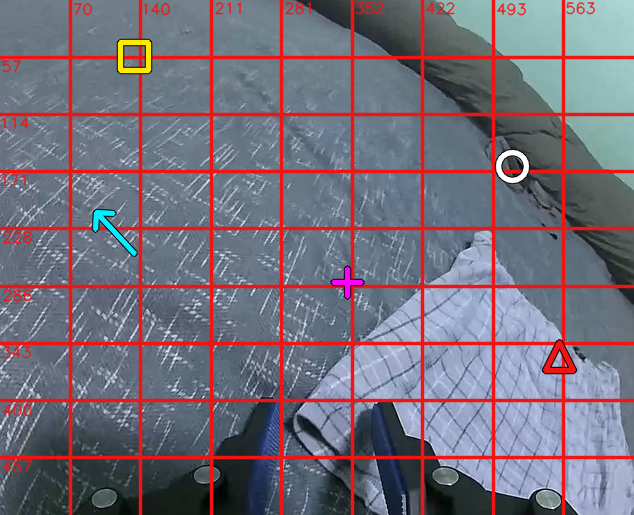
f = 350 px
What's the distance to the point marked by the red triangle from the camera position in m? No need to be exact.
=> 0.22
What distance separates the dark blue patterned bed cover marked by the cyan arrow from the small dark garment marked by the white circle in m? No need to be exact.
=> 0.67
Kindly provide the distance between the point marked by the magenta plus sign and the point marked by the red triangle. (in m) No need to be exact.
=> 0.20
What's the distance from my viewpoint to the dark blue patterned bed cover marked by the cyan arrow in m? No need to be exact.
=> 0.12
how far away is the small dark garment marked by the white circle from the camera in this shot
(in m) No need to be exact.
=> 0.58
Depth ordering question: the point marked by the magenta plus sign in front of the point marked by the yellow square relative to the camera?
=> yes
